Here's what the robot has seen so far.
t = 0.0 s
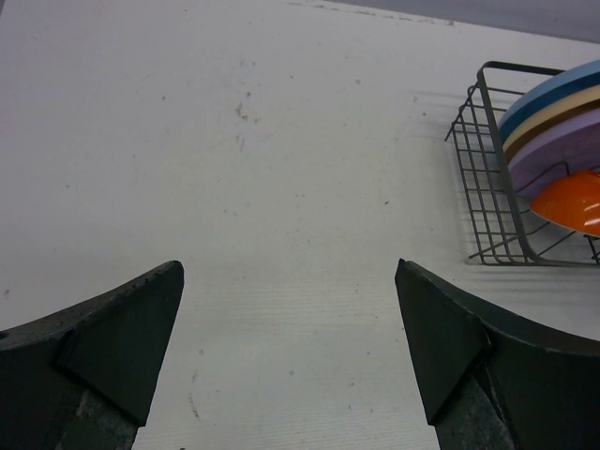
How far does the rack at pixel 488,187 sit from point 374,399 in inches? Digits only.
12.7
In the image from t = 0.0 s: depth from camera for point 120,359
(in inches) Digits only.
3.9
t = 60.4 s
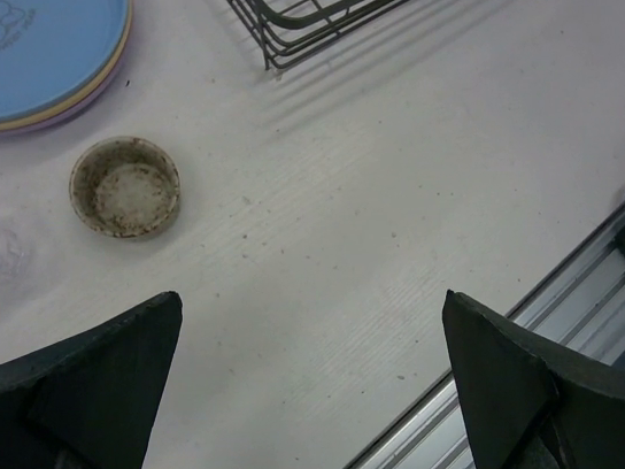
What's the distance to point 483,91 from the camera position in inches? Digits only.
16.5
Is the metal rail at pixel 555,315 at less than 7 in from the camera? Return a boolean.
false
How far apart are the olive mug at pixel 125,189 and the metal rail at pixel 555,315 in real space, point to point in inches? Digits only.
14.7
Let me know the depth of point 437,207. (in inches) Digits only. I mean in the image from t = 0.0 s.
18.8
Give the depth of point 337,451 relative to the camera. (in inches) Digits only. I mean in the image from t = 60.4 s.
13.2
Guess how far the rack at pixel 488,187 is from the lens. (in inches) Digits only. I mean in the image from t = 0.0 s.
19.8
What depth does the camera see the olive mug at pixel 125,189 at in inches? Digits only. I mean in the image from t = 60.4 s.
13.6
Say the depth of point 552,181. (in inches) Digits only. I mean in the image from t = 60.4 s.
16.2
